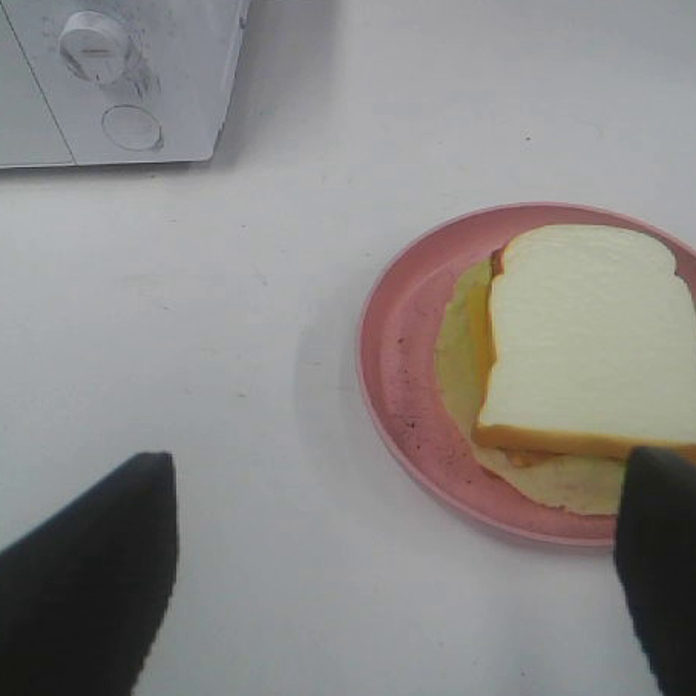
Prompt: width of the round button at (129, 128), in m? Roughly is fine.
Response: I'd say 0.04 m.

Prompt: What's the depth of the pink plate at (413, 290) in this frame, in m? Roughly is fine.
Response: Its depth is about 0.44 m.

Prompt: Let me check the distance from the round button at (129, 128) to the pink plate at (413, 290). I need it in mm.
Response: That's roughly 216 mm.

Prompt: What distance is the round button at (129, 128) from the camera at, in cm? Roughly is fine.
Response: About 49 cm from the camera.

